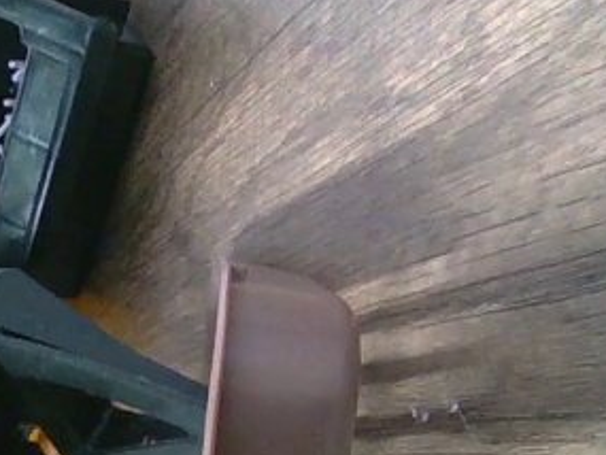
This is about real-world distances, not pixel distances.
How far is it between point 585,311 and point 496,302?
18mm

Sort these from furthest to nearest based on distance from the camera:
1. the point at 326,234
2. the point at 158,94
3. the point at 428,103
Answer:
1. the point at 158,94
2. the point at 326,234
3. the point at 428,103

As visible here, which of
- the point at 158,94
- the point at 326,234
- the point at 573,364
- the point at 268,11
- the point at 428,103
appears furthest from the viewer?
the point at 158,94

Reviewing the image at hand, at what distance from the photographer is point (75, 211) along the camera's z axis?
283 mm

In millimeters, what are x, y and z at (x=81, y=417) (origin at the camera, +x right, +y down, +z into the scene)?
(-61, 52, 220)

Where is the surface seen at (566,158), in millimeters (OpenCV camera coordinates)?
(40, -11, 133)

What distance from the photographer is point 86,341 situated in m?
0.20

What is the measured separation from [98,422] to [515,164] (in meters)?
0.14

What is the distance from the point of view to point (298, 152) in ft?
0.65

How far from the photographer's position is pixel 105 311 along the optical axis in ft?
0.96

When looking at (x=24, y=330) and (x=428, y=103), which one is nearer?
(x=428, y=103)

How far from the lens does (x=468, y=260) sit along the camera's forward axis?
0.15m

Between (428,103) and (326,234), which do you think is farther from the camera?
(326,234)

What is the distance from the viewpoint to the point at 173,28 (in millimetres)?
275

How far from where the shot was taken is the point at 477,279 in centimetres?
14.5

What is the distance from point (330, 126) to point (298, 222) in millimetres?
23

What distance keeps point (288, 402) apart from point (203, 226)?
0.12m

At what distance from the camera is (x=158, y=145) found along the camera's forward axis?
273 mm

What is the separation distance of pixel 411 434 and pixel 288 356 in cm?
4.0

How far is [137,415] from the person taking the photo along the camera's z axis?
219 millimetres

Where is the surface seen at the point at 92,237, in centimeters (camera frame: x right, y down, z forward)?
(-7.8, 0.4, 30.1)

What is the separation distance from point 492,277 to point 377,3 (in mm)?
69

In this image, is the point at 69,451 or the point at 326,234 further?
the point at 69,451
